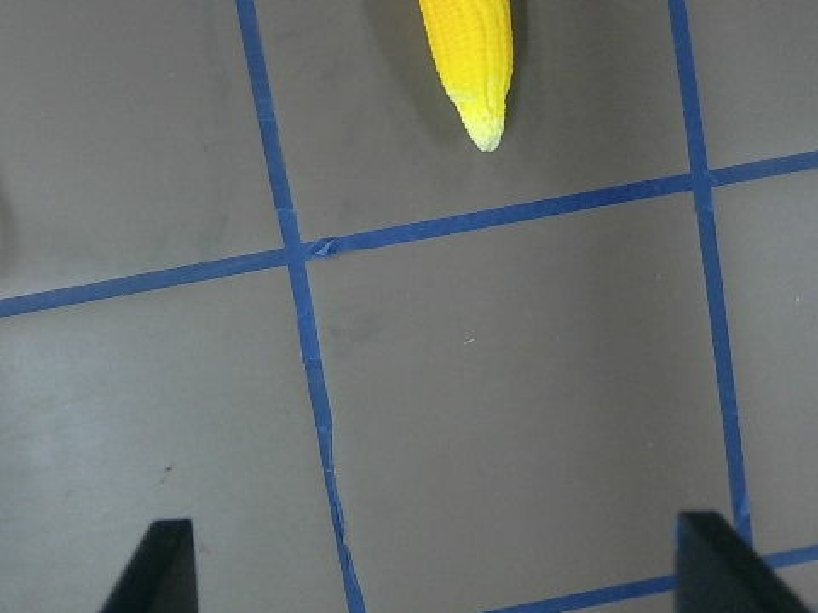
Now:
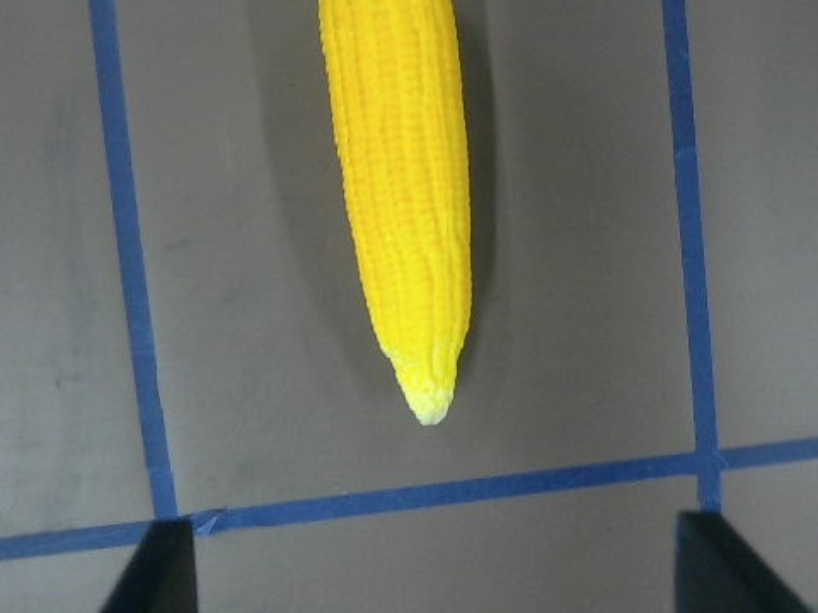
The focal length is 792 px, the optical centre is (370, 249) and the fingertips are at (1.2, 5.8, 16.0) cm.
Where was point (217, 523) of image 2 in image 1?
[331, 248]
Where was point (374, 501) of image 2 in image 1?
[447, 225]
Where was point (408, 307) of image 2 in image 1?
[467, 51]
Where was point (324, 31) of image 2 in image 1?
out of view
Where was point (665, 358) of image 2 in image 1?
[663, 101]
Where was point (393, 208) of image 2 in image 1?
out of view
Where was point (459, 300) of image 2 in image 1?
[504, 46]
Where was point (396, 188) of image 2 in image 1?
out of view
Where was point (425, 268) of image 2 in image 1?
[478, 19]
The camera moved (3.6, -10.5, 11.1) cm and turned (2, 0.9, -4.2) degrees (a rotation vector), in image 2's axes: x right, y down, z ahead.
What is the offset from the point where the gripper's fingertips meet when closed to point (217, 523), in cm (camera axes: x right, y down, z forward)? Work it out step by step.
In image 1: (331, 248)
Lens distortion: small
With the camera's turn undone = (331, 248) rotated by (-2, -0.9, 4.2) degrees = (318, 272)
Shift in y = 272 − 523 = -251 px
Pixels from centre = 272 − 249 = 23 px
Depth = (focal length × move down − pixels from centre × move ahead) / shift = (792 × (-10.5) − 23 × 11.1) / (-251) = (-8316 − 255.3) / (-251) = -8571.3 / (-251) = 34.1 cm
Right of the camera = (x − centre x) × depth / focal length = (217 − 370) × 34.1 / 792 = -6.6 cm
Down from the camera = (y − centre y) × depth / focal length = (523 − 249) × 34.1 / 792 = 11.8 cm
From the fingertips = (right, down, depth) − fingertips = (-6.6, 11.8, 34.1) − (1.2, 5.8, 16.0) = (-7.8, 6.0, 18.1) cm
If I closed now, would that point be between the fingertips? no
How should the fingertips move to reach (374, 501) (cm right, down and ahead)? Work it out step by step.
In image 1: (447, 225)
Lens distortion: small
With the camera's turn undone = (447, 225) rotated by (-2, -0.9, 4.2) degrees = (435, 258)
Shift in y = 258 − 501 = -243 px
Pixels from centre = 258 − 249 = 9 px
Depth = (focal length × move down − pixels from centre × move ahead) / shift = (792 × (-10.5) − 9 × 11.1) / (-243) = (-8316 − 99.9) / (-243) = -8415.9 / (-243) = 34.6 cm
Right of the camera = (x − centre x) × depth / focal length = (374 − 370) × 34.6 / 792 = 0.2 cm
Down from the camera = (y − centre y) × depth / focal length = (501 − 249) × 34.6 / 792 = 11.0 cm
From the fingertips = (right, down, depth) − fingertips = (0.2, 11.0, 34.6) − (1.2, 5.8, 16.0) = (-1.0, 5.2, 18.6) cm
If I closed now, would that point be between the fingertips? no
